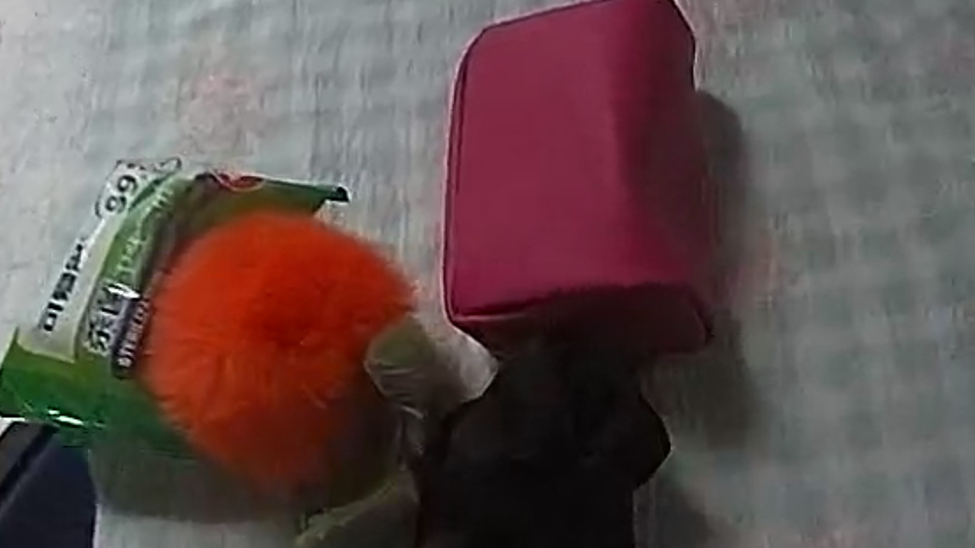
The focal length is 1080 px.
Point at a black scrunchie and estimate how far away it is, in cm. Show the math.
Position in the image: (534, 487)
Edge pixels: (419, 456), (638, 528)
Size in the image = √((638 − 419)² + (528 − 456)²) = 231 px
Actual size ≈ 5.3 cm
Distance = focal length × actual size ÷ size in the image = 1080 × 5.3 ÷ 231 = 24.8 cm
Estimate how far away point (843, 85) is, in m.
0.333
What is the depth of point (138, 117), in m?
0.376
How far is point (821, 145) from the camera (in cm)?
32.2
